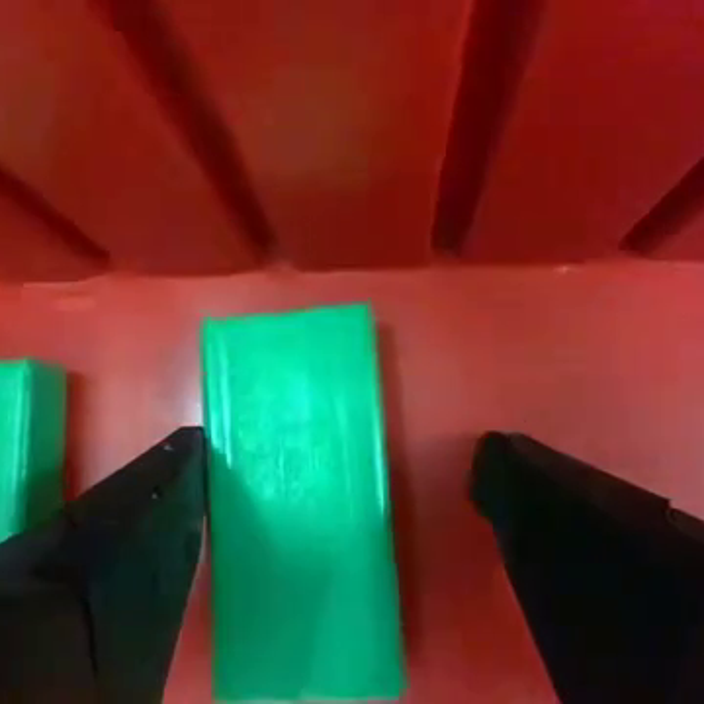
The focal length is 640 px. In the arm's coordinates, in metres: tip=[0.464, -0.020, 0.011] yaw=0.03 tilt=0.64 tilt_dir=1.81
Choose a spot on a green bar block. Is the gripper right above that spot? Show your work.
Green bar block: at (308, 605)
Going straight down, the gripper lands at: (361, 461)
Gap right in the image ≈ -0.008 m
Gap up in the image ≈ -0.022 m
Image right, in the arm's axes = (cos(yaw), sin(yaw)) = (cos(0.03), sin(0.03)) = (1.000, 0.030)
Image up, in the arm's axes = (-sin(yaw), cos(yaw)) = (-0.030, 1.000)
Move = gap right × image right + gap up × image up = -0.008 × (1.000, 0.030) + (-0.022) × (-0.030, 1.000) = (-0.007, -0.022) m
Target = tip + move = (0.464, -0.020) + (-0.007, -0.022) = (0.457, -0.042) m
Length of the move = √((-0.007)² + (-0.022)²) = 0.023 m
Lined up (within 0.02 m)? 0.023 ≥ 0.02, so no
